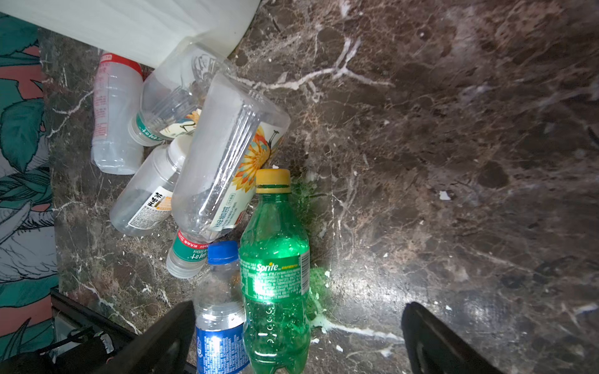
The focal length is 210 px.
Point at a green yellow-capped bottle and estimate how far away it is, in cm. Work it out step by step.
Pixel: (275, 248)
Endpoints: (241, 271), (309, 271)
Apparent span = 309 - 241 = 68 px
True span ≈ 5.5 cm
Depth = focal length × true span / apparent span = 210 × 5.5 / 68 = 17.0 cm
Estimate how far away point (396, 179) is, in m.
0.171
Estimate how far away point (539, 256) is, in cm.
13.6
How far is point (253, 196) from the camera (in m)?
0.237
